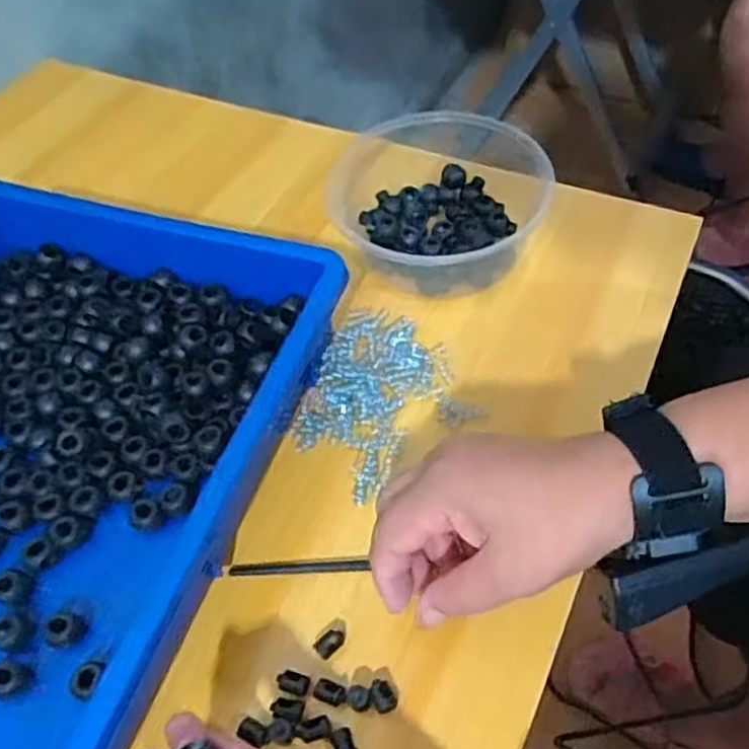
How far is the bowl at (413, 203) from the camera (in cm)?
48.9
